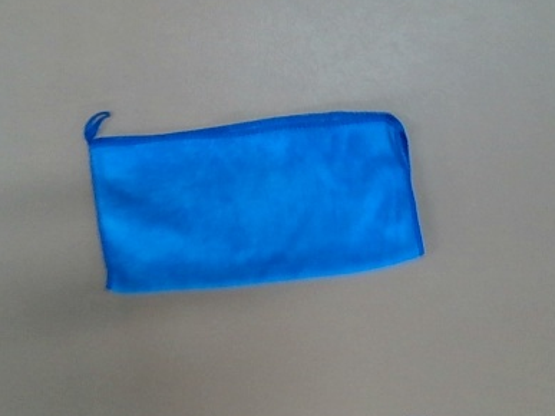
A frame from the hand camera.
Question: Give me the range from the camera to the surface at (452, 13). Measure in inches. No need to be exact.
Answer: approx. 20 inches

Question: Is distance camera to the surface at (277, 326) smaller than 11 inches? (Y/N)
Answer: N

Question: Using depth, how far is the surface at (542, 316) from the surface at (287, 223), in inches? No need to be exact.
Answer: approx. 11 inches

